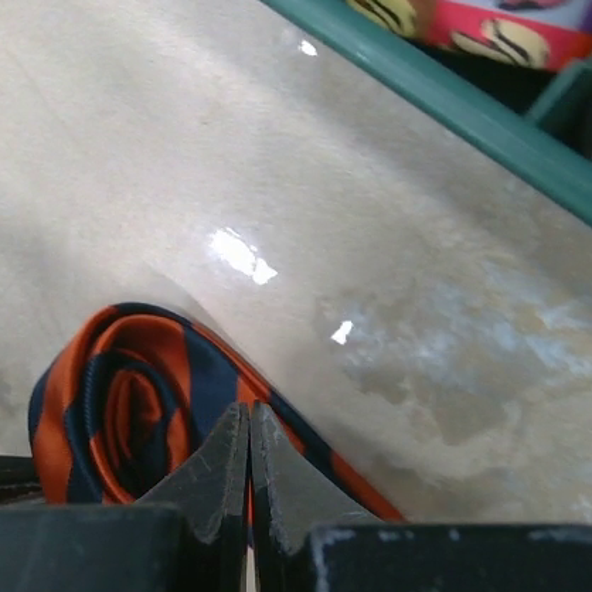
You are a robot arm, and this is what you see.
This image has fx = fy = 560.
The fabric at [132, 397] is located 5.0 cm from the end effector's fingertips.
